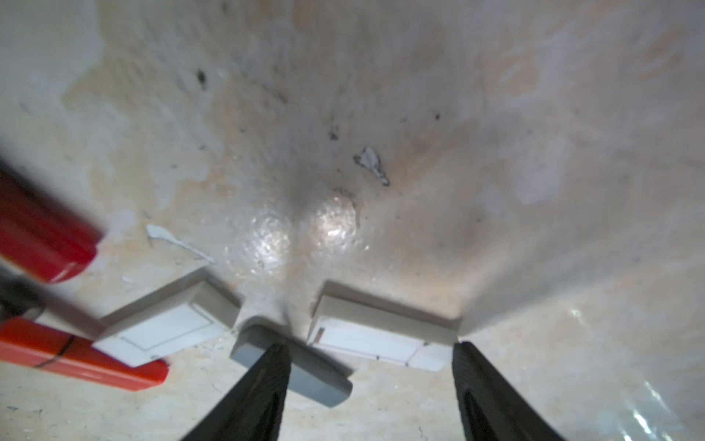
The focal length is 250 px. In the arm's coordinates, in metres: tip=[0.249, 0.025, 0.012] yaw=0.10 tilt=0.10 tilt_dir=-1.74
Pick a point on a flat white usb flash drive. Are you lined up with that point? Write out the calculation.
Flat white usb flash drive: pixel (377, 337)
Going straight down, the gripper lands at: (360, 354)
Error right in the image ~ 0.006 m
Error up in the image ~ 0.010 m
Image right, in the arm's axes = (cos(yaw), sin(yaw)) = (cos(0.10), sin(0.10)) = (0.995, 0.100)
Image up, in the arm's axes = (-sin(yaw), cos(yaw)) = (-0.100, 0.995)
Move = error right * image right + error up * image up = 0.006 * (0.995, 0.100) + 0.010 * (-0.100, 0.995) = (0.005, 0.011) m
New position = tip + move = (0.249, 0.025) + (0.005, 0.011) = (0.254, 0.036) m
Distance to move = sqrt(0.005**2 + 0.011**2) = 0.012 m
Lined up (within 0.02 m)? 0.012 < 0.02, so yes
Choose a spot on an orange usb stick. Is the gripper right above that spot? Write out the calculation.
Orange usb stick: pixel (76, 352)
Going straight down, the gripper lands at: (360, 354)
Error right in the image ~ -0.106 m
Error up in the image ~ 0.005 m
Image right, in the arm's axes = (cos(yaw), sin(yaw)) = (cos(0.10), sin(0.10)) = (0.995, 0.100)
Image up, in the arm's axes = (-sin(yaw), cos(yaw)) = (-0.100, 0.995)
Move = error right * image right + error up * image up = -0.106 * (0.995, 0.100) + 0.005 * (-0.100, 0.995) = (-0.106, -0.006) m
New position = tip + move = (0.249, 0.025) + (-0.106, -0.006) = (0.143, 0.019) m
Distance to move = sqrt((-0.106)**2 + (-0.006)**2) = 0.106 m
Lined up (within 0.02 m)? 0.106 >= 0.02, so no
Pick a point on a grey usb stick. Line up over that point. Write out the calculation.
Grey usb stick: pixel (324, 381)
Going straight down, the gripper lands at: (360, 354)
Error right in the image ~ -0.016 m
Error up in the image ~ -0.019 m
Image right, in the arm's axes = (cos(yaw), sin(yaw)) = (cos(0.10), sin(0.10)) = (0.995, 0.100)
Image up, in the arm's axes = (-sin(yaw), cos(yaw)) = (-0.100, 0.995)
Move = error right * image right + error up * image up = -0.016 * (0.995, 0.100) + (-0.019) * (-0.100, 0.995) = (-0.014, -0.021) m
New position = tip + move = (0.249, 0.025) + (-0.014, -0.021) = (0.235, 0.004) m
Distance to move = sqrt((-0.014)**2 + (-0.021)**2) = 0.025 m
Already lined up (within 0.02 m)? 0.025 >= 0.02, so no
